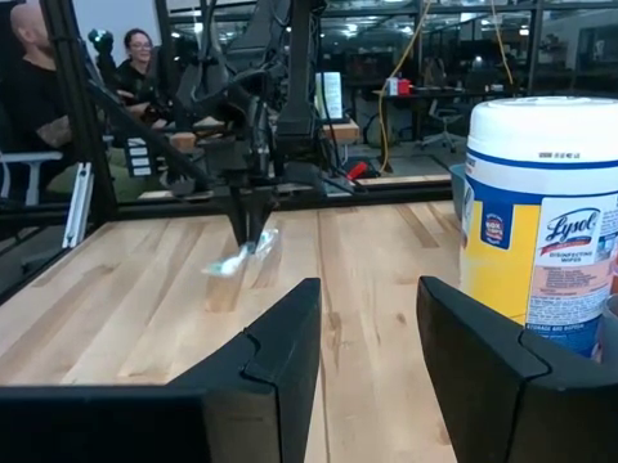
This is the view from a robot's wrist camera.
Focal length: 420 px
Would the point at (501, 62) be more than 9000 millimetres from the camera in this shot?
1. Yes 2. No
2
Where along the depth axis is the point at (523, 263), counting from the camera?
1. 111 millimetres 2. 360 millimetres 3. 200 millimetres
3
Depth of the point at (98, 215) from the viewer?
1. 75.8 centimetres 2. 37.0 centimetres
1
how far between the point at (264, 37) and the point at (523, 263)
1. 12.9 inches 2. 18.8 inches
2
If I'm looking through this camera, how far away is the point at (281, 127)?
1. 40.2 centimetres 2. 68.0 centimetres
2
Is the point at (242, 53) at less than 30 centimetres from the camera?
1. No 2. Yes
1
